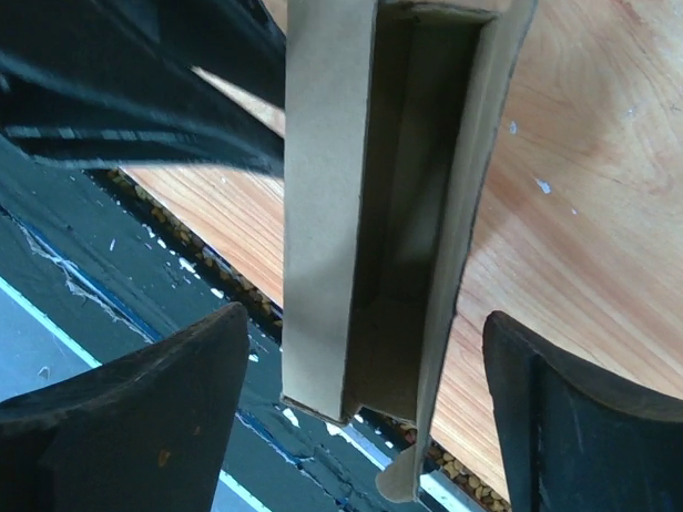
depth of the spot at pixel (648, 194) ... 16.9 cm.
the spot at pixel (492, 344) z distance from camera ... 12.9 cm.
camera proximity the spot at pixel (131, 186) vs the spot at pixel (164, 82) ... The spot at pixel (164, 82).
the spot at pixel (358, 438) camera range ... 27.6 cm.
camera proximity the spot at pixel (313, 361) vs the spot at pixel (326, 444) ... The spot at pixel (313, 361).
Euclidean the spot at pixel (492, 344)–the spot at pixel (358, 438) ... 17.1 cm.
